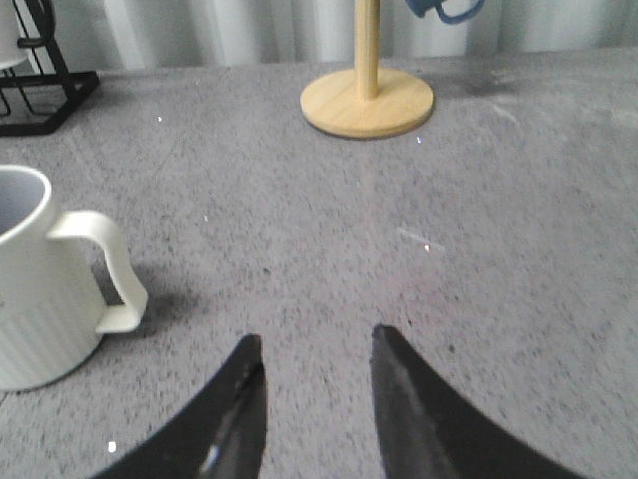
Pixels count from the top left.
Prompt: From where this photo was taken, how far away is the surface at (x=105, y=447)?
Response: Maybe 9.6 in.

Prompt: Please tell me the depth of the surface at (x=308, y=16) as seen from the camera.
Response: It's roughly 23.2 in from the lens.

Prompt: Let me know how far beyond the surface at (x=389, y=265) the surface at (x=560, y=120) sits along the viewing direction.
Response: That's about 4.8 in.

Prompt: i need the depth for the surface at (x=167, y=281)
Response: The camera is 12.9 in from the surface at (x=167, y=281).

